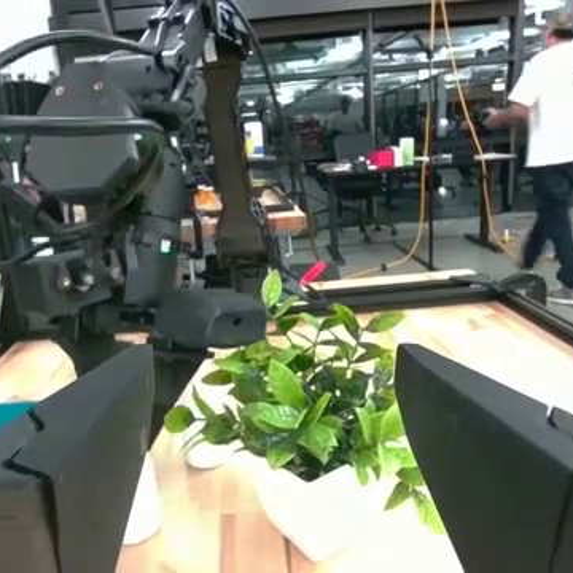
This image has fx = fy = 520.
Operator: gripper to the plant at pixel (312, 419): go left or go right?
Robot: It's right for the plant at pixel (312, 419).
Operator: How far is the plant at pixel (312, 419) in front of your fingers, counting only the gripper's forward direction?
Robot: The plant at pixel (312, 419): 15.8 centimeters.
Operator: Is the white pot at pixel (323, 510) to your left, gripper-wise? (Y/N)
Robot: N
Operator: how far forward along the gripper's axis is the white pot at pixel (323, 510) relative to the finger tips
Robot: Close to 15.8 centimeters.
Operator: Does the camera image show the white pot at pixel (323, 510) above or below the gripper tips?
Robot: In the camera image, the white pot at pixel (323, 510) is below the gripper tips.
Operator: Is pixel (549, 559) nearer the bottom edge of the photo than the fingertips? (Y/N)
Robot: Y.
